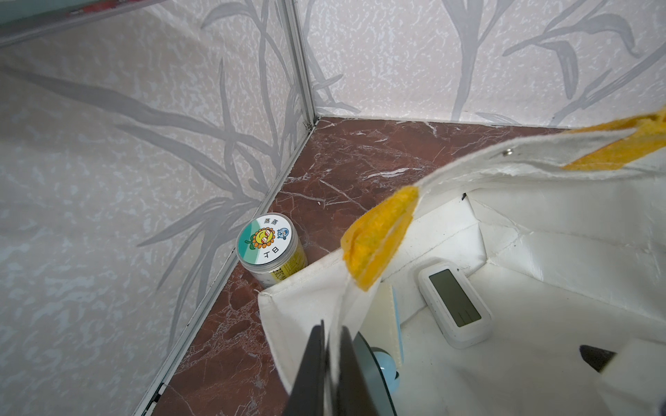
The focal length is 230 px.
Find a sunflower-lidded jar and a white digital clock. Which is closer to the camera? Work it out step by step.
Sunflower-lidded jar: at (269, 249), depth ≈ 30.5 cm
White digital clock: at (463, 317), depth ≈ 26.6 cm
Depths: 26.6 < 30.5
Closer to the camera: white digital clock
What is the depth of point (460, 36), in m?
0.473
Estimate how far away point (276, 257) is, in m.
0.298
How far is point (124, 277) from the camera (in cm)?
29.9
